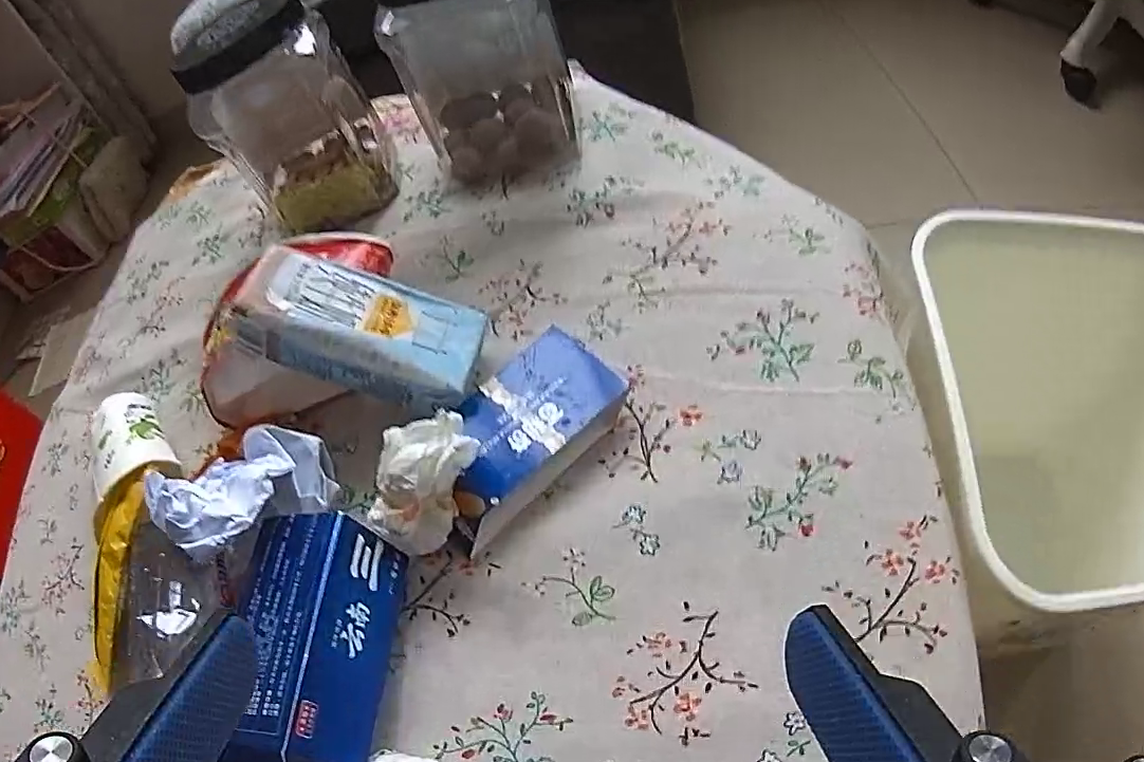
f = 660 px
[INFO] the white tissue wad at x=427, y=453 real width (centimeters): 3.1
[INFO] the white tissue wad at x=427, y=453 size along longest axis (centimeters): 6.2
